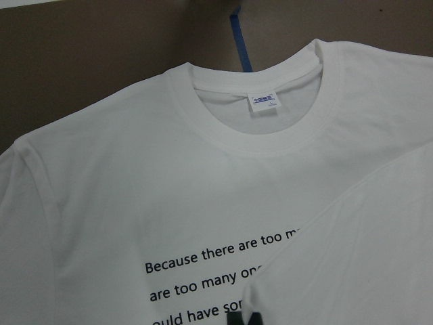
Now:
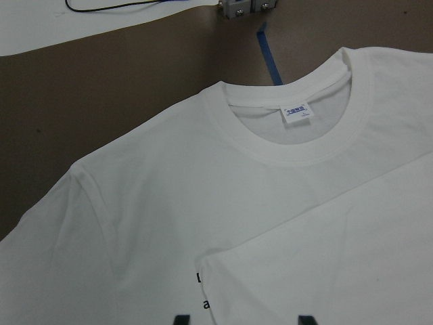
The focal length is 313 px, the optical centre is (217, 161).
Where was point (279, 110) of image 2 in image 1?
[246, 97]
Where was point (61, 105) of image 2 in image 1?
[11, 74]
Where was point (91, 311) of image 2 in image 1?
[26, 298]
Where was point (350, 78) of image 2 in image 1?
[320, 71]
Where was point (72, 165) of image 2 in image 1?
[16, 140]
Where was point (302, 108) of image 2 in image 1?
[269, 98]
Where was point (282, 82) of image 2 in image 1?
[252, 69]
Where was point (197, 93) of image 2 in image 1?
[162, 72]
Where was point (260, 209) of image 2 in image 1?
[217, 199]
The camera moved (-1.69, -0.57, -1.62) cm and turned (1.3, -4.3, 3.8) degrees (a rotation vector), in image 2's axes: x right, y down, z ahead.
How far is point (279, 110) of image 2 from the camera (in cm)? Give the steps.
In image 1: (246, 97)
Lens distortion: small
Corrected for the turn = (246, 97) rotated by (-1.3, 4.3, -3.8) degrees = (266, 101)
Parallax in x = 266 - 279 = -13 px
Pixels from centre = 266 - 217 = 49 px
Depth = (focal length × move right - pixels from centre × move ahead) / parallax = (313 × (-1.69) - 49 × (-1.62)) / (-13) = (-528.97 - (-79.38)) / (-13) = -449.59 / (-13) = 34.6 cm
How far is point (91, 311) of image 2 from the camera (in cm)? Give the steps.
In image 1: (26, 298)
Lens distortion: small
Corrected for the turn = (26, 298) rotated by (-1.3, 4.3, -3.8) degrees = (64, 312)
Parallax in x = 64 - 91 = -27 px
Pixels from centre = 64 - 217 = -153 px
Depth = (focal length × move right - pixels from centre × move ahead) / parallax = (313 × (-1.69) - (-153) × (-1.62)) / (-27) = (-528.97 - 247.86) / (-27) = -776.83 / (-27) = 28.8 cm
